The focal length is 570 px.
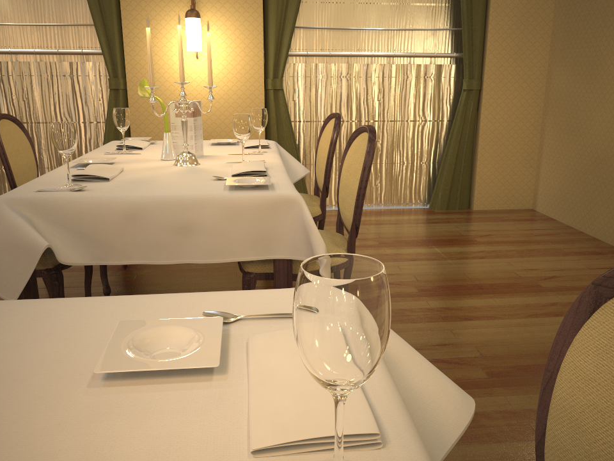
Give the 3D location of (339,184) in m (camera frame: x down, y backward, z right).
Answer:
(-0.21, -2.57, 0.15)

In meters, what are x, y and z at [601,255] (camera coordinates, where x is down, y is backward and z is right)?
(0.17, -3.78, 1.97)

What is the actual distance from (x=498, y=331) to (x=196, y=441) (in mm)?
2280

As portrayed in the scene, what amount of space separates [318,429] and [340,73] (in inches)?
178

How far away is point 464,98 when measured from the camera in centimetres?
484

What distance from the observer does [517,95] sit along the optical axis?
4858mm

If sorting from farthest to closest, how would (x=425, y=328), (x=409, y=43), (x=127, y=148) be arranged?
(x=409, y=43) > (x=127, y=148) > (x=425, y=328)

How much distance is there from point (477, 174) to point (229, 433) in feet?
15.4

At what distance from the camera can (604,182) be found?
4089 mm

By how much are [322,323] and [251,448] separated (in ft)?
0.71

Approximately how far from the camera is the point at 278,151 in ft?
10.4

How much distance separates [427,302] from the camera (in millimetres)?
2985

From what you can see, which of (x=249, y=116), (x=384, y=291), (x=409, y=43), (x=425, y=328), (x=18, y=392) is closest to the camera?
(x=384, y=291)

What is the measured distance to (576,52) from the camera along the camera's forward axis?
173 inches

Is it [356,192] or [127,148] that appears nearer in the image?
[356,192]

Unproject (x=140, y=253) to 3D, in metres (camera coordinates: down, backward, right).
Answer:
(0.08, -1.97, -0.58)

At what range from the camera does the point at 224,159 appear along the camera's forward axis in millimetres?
2749

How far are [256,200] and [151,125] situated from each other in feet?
9.63

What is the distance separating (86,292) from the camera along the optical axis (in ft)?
8.93

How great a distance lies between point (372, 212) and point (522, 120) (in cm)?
151

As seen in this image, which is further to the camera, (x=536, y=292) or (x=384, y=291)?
(x=536, y=292)

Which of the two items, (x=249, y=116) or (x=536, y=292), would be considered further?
(x=536, y=292)

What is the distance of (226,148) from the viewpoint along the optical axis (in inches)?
125
